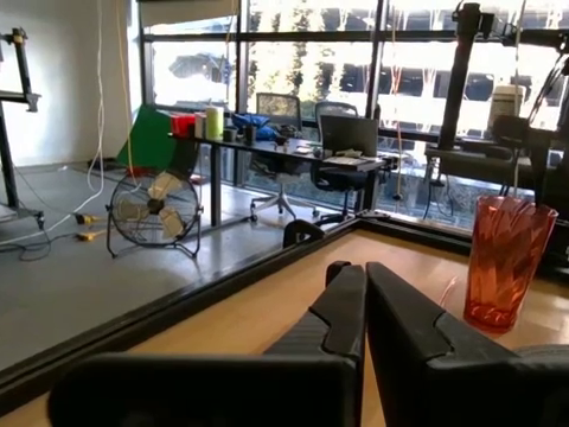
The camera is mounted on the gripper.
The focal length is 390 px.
The depth of the surface at (x=59, y=141) is 4.33 metres.
From where the picture was taken, the surface at (x=53, y=56) is about 4.07 metres away.
The distance from the camera to the surface at (x=357, y=336) is 0.07 metres.
The surface at (x=134, y=20) sits 4.35 metres from the camera.
Measured in 3D, the distance from the surface at (x=357, y=336) to the surface at (x=173, y=33) is 4.77 metres.
The surface at (x=240, y=50) has a depth from the camera of 3.85 metres.
The estimated depth of the surface at (x=173, y=33) from the camera is 4.25 metres.
